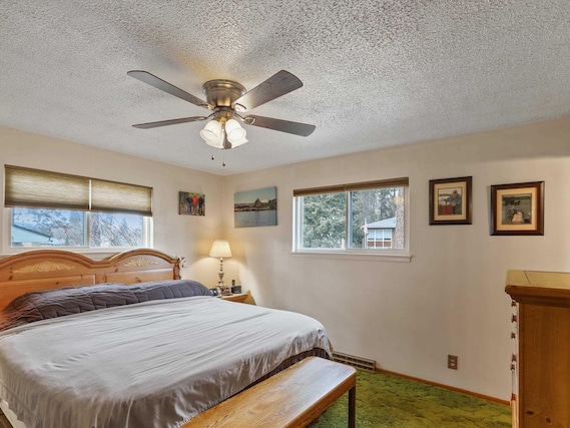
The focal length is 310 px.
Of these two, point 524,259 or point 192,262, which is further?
point 192,262

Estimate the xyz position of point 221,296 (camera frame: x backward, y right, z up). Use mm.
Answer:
(-3982, -795, -1038)

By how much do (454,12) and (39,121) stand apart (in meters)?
3.00

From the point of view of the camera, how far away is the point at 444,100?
6.94 feet

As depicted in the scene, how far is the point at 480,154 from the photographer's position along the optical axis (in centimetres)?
275

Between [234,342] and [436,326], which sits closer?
[234,342]

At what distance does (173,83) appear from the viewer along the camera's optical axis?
188 cm

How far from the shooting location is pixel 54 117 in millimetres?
2492

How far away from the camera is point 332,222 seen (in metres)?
3.76

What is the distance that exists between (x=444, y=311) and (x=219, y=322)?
2.01 m

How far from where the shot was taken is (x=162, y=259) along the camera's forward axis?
379 cm

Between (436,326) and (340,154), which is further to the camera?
(340,154)

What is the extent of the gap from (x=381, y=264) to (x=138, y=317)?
2.32 meters

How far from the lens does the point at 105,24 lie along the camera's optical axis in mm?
1376

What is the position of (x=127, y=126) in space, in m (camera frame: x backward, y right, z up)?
(-2.68, -1.33, 0.74)

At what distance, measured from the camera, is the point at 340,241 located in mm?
3684

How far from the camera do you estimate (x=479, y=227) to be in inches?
108

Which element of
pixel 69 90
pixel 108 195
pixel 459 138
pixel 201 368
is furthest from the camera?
pixel 108 195

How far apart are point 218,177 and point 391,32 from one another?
142 inches

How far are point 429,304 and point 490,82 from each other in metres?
1.97

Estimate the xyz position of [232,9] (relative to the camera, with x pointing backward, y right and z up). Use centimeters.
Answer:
(-128, -21, 83)

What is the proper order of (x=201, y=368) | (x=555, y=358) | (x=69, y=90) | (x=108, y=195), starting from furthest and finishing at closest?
(x=108, y=195), (x=69, y=90), (x=201, y=368), (x=555, y=358)

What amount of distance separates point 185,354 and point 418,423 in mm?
1773
